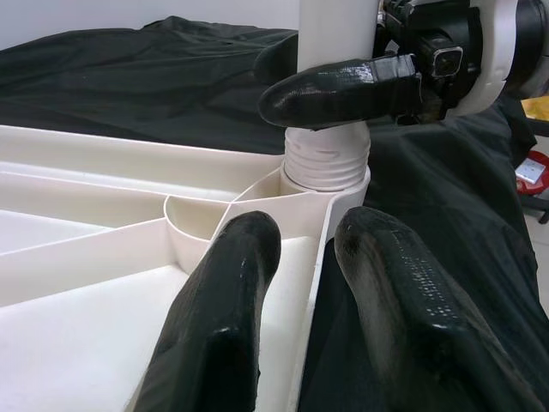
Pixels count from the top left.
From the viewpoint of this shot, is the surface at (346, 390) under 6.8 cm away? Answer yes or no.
No
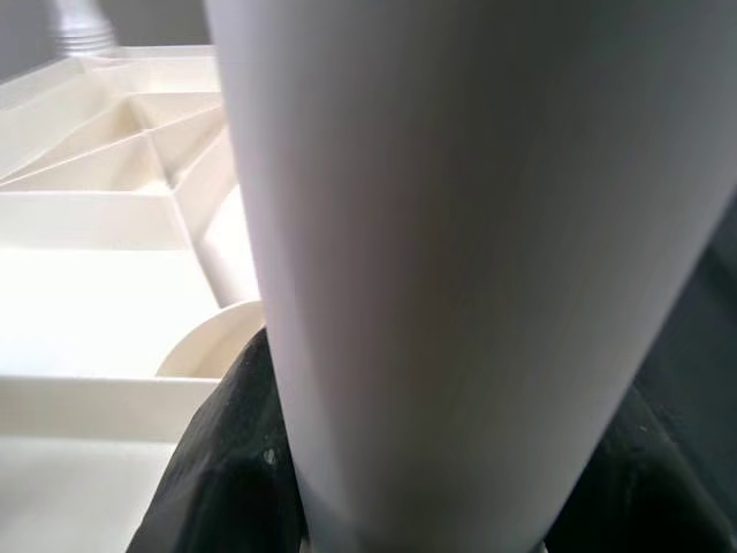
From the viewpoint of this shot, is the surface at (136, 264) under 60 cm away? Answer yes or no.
Yes
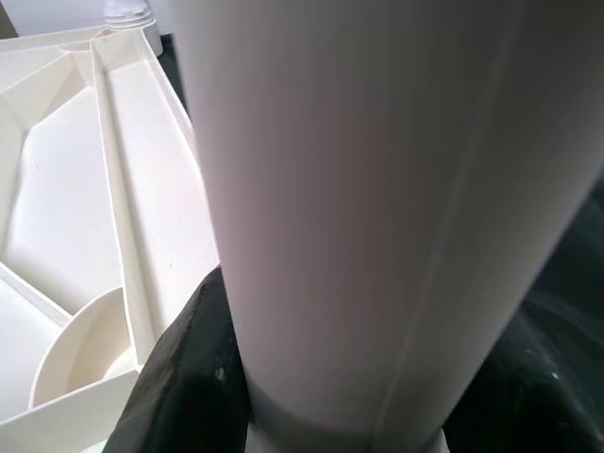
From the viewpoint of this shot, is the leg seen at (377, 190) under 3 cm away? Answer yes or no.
No
